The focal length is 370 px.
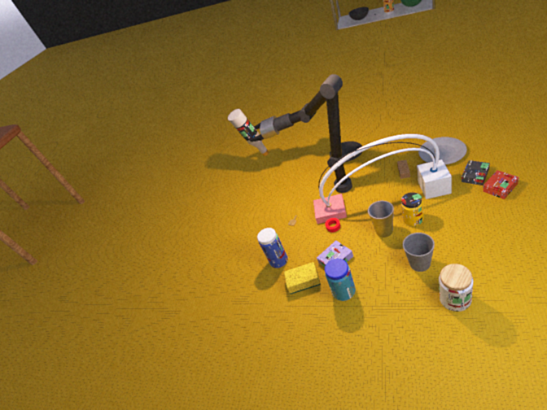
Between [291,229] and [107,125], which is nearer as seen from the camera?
[291,229]

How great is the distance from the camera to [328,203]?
4.386 feet

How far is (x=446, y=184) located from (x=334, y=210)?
39.1 cm

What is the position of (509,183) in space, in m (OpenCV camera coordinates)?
(0.773, -0.071, 1.164)

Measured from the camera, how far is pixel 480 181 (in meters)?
1.225

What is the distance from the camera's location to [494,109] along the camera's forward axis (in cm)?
150.3

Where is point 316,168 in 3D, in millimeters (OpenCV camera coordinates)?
(187, -155, 1592)

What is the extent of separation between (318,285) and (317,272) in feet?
0.138

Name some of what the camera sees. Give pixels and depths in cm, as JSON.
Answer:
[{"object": "box", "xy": [501, 184], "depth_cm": 117.3}, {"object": "jar", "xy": [456, 287], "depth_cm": 89.1}]

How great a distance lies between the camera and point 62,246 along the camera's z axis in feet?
5.795

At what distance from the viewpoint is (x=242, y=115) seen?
1448mm

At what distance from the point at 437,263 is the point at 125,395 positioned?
988 millimetres

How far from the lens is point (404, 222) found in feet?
3.996

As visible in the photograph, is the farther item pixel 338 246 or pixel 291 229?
pixel 291 229

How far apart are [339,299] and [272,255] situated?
262mm

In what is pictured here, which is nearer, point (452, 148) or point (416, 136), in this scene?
point (416, 136)

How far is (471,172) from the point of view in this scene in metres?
1.257

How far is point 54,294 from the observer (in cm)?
153.6
